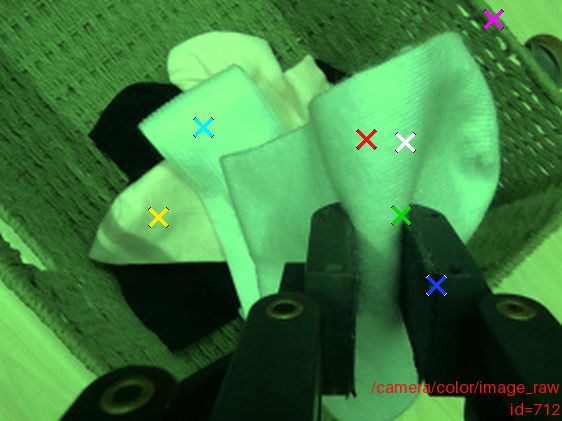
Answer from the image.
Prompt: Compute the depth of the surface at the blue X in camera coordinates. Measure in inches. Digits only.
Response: 2.9

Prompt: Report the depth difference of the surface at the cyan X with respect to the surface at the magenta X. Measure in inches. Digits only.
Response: 2.2

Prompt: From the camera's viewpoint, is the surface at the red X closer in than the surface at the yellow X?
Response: Yep.

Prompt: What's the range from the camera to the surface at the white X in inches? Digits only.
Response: 3.5

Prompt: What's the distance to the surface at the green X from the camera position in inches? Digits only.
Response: 3.8

